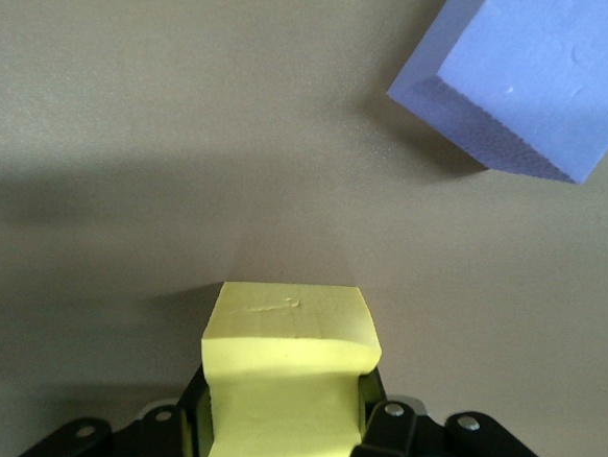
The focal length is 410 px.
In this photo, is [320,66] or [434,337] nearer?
[320,66]

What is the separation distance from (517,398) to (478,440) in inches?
5.38

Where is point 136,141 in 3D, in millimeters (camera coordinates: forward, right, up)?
(173, -71, 37)

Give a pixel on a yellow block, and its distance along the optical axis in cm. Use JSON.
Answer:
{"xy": [288, 376], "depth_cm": 13.4}

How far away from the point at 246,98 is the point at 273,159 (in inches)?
1.09

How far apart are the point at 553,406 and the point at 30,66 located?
11.66 inches

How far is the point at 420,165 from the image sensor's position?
0.590ft

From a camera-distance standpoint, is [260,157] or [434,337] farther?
[434,337]

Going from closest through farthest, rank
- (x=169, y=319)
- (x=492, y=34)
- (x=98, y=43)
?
(x=492, y=34) → (x=98, y=43) → (x=169, y=319)

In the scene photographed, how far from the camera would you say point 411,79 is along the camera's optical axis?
0.141m

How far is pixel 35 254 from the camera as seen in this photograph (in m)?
0.181

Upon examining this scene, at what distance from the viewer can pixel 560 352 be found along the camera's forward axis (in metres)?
0.204

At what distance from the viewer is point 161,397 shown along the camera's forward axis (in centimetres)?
19.8

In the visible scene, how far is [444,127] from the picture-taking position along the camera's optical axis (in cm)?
16.1

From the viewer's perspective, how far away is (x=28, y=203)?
0.578 feet

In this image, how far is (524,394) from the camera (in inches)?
8.20

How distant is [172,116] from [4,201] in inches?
3.22

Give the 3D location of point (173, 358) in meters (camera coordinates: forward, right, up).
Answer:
(0.194, -0.062, -0.062)
